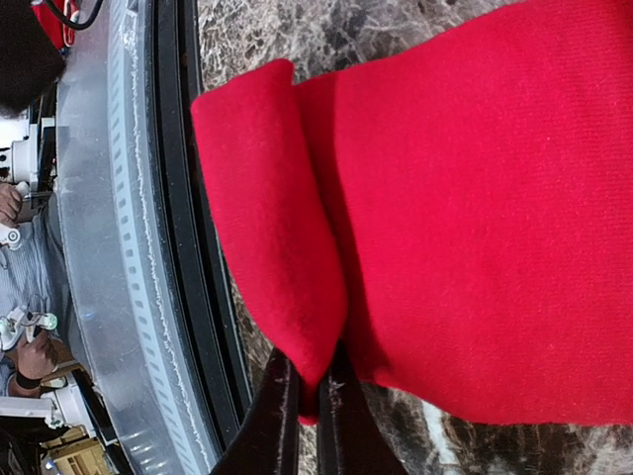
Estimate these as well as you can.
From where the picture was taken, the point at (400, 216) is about 2.6 in away.
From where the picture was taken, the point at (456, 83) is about 2.1 in away.
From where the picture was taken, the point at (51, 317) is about 26.3 in away.
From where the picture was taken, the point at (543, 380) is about 1.9 in away.
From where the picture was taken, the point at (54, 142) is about 19.1 in away.
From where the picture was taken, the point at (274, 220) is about 2.7 in away.
